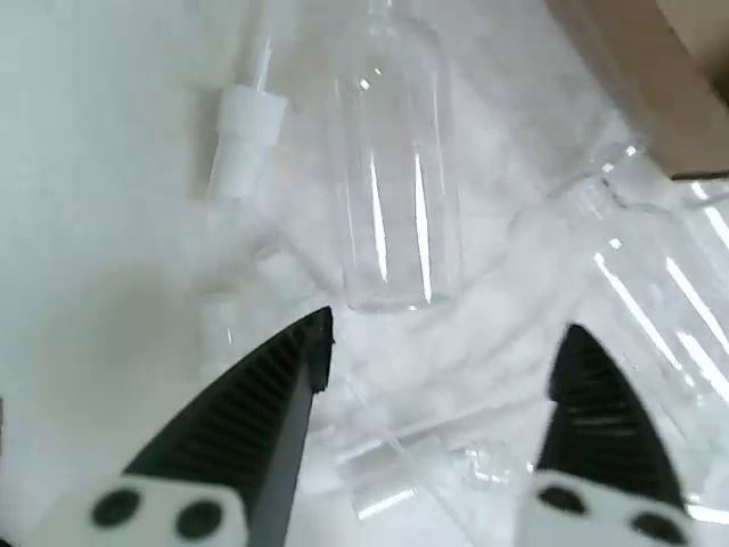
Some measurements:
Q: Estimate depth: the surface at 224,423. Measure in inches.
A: It's about 3.7 inches away.
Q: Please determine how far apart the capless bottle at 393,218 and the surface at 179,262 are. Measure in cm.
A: About 8.6 centimeters, straight-line.
